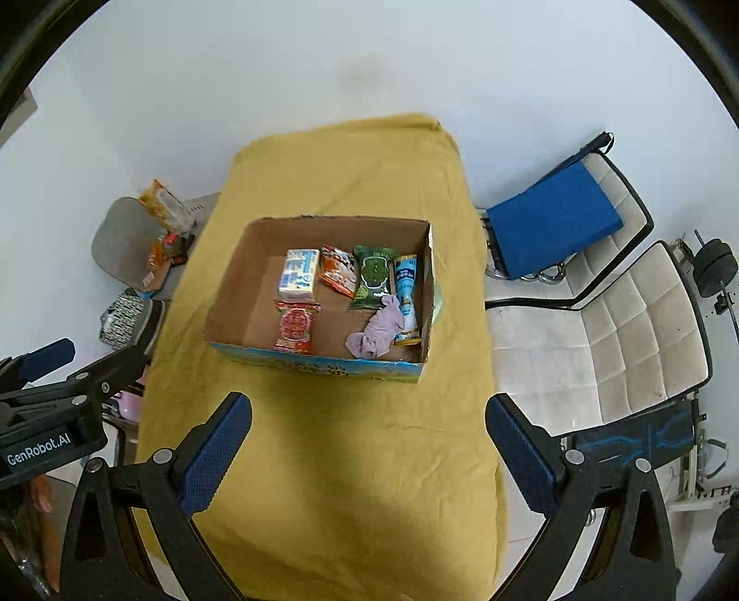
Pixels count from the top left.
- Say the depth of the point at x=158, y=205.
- about 92.4cm
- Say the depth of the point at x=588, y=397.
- about 64.0cm
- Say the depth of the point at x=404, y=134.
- about 70.6cm
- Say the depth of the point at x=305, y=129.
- about 76.1cm
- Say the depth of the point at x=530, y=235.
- about 78.6cm
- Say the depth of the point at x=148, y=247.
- about 97.3cm
